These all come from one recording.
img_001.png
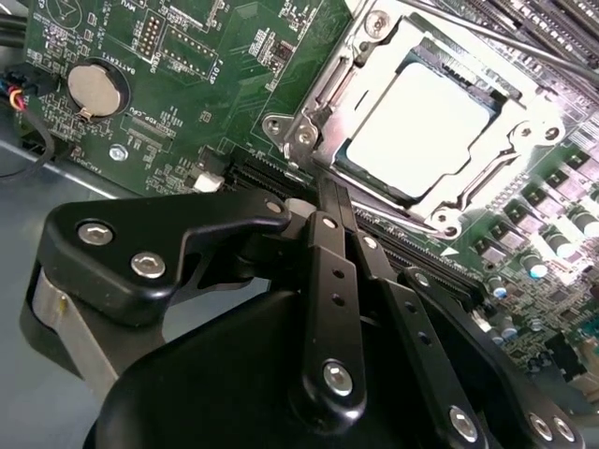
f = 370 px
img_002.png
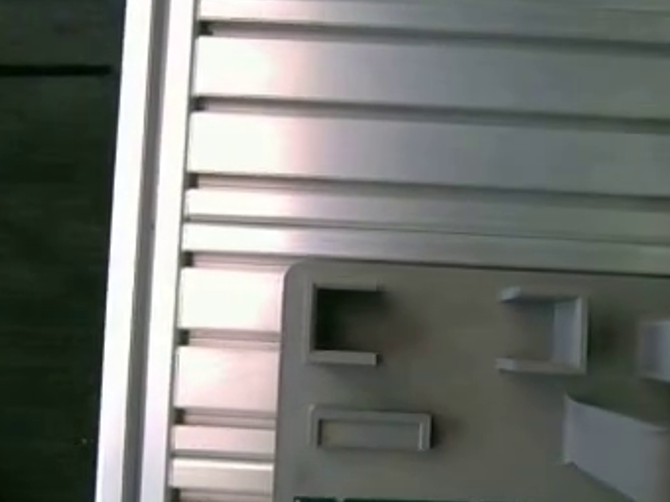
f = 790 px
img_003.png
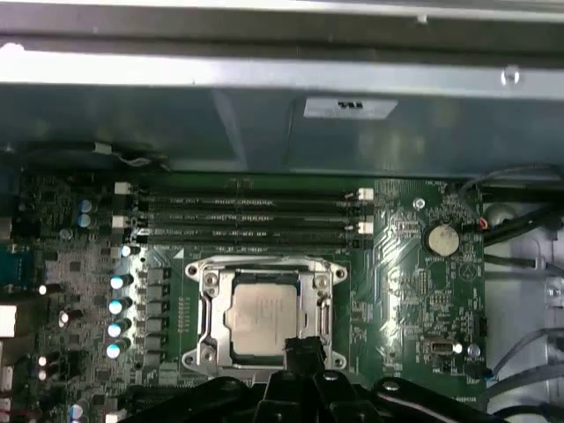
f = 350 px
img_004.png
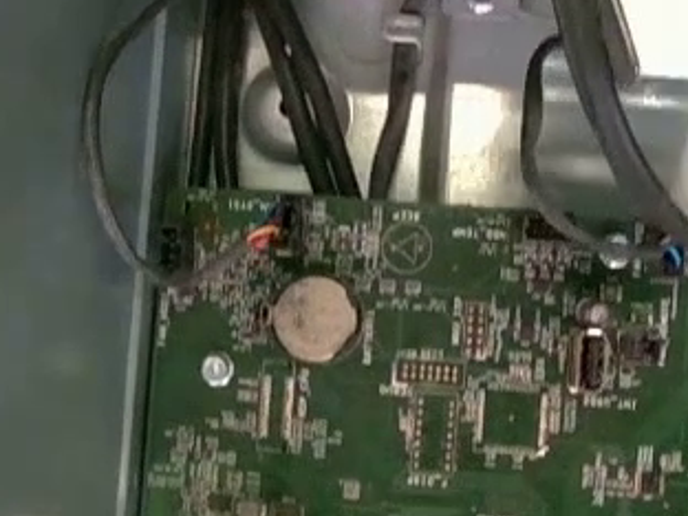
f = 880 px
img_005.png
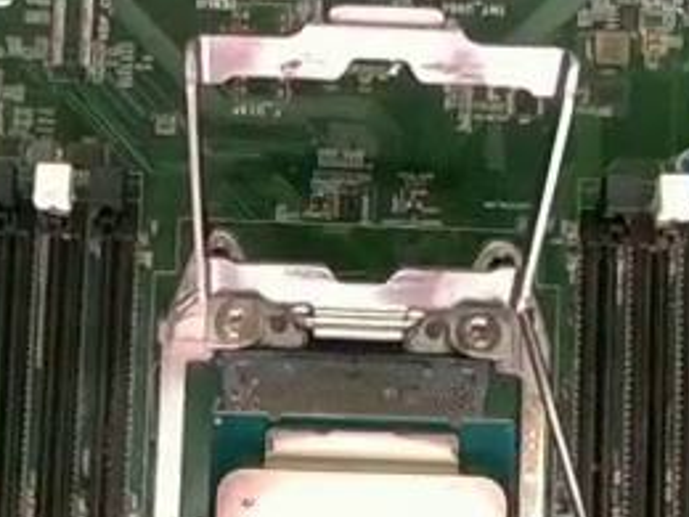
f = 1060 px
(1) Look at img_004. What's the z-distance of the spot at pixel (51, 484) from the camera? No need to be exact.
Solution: 18 centimetres
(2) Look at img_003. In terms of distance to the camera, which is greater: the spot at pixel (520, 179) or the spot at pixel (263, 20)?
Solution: the spot at pixel (520, 179)
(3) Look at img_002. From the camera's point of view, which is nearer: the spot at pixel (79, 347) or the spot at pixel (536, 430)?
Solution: the spot at pixel (536, 430)
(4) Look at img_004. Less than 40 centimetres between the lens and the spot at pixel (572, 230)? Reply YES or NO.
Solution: YES
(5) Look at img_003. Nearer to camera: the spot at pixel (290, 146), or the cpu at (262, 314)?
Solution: the spot at pixel (290, 146)
